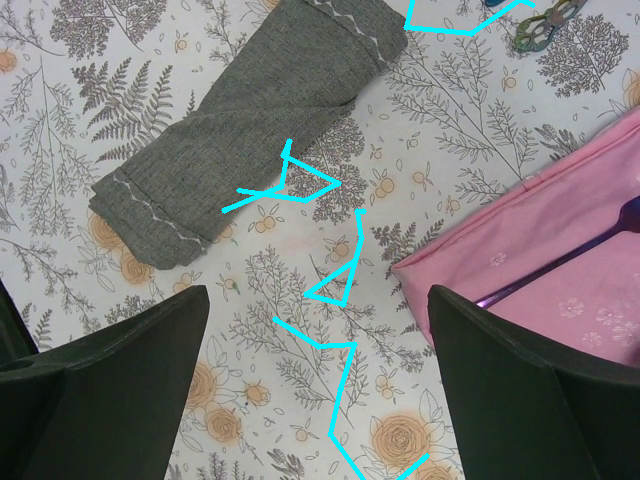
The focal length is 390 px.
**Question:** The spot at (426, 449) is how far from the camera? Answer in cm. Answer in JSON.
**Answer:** {"answer_cm": 29.7}

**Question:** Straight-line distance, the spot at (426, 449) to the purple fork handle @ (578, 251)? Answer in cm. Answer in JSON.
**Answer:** {"answer_cm": 18.5}

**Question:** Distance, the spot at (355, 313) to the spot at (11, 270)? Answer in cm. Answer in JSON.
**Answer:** {"answer_cm": 29.9}

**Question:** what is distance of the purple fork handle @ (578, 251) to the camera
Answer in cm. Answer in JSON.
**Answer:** {"answer_cm": 27.9}

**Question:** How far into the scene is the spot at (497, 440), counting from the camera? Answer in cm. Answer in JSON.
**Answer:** {"answer_cm": 9.1}

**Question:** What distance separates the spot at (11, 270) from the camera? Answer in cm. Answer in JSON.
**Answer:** {"answer_cm": 33.7}

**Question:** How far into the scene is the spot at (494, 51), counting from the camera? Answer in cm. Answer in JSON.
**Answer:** {"answer_cm": 29.0}

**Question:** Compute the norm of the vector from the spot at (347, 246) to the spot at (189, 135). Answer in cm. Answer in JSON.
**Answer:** {"answer_cm": 14.4}

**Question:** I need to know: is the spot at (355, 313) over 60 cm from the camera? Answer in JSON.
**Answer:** {"answer": false}

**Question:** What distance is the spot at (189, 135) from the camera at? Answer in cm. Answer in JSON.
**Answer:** {"answer_cm": 28.9}

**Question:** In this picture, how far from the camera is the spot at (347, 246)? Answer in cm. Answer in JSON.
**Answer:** {"answer_cm": 30.3}

